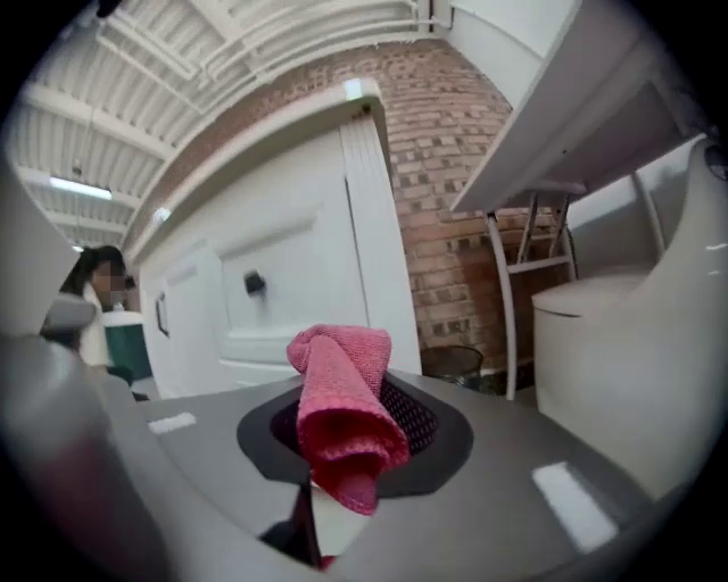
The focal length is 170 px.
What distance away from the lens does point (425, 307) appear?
2.139ft

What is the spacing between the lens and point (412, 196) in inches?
25.81

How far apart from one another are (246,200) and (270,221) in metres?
0.08

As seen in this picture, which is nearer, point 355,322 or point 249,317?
point 355,322

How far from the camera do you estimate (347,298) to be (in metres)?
0.21

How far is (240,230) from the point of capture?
24.2cm

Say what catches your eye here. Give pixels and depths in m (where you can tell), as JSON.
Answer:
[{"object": "cloth", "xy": [342, 416]}, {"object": "small bin", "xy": [455, 364], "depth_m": 0.523}, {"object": "metal stand", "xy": [509, 307], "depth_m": 0.490}]

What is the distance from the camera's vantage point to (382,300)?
196 mm

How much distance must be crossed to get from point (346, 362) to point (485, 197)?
22.97 inches

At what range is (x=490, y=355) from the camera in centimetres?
58.9

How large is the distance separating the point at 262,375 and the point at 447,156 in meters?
0.99

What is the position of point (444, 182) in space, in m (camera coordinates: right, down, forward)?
(0.336, -0.450, 0.624)

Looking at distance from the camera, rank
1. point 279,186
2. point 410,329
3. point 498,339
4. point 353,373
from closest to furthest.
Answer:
point 353,373
point 410,329
point 279,186
point 498,339

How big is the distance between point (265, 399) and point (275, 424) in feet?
0.05

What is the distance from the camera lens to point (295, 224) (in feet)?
0.72

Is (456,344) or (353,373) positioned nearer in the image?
(353,373)

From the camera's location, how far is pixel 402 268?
0.19 m

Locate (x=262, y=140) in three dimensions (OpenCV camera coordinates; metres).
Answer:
(-0.157, -0.227, 0.191)
